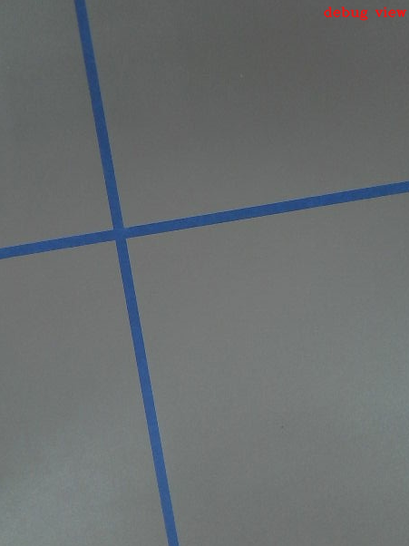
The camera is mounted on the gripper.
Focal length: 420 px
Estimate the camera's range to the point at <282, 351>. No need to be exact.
Close to 40 cm.
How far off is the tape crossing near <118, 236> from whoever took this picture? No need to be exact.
About 40 cm from the camera.
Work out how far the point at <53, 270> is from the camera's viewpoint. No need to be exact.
Maybe 40 cm.
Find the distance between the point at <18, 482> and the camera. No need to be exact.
Estimated at 41 cm.
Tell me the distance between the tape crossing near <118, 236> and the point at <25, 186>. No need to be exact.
Looks like 10 cm.
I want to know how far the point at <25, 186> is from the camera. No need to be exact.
I'd say 39 cm.
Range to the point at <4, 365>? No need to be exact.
Close to 40 cm.
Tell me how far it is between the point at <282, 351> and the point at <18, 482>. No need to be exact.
Best guess: 29 cm.
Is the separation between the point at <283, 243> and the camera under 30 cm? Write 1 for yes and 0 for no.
0
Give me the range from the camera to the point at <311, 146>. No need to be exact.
The depth is 39 cm.
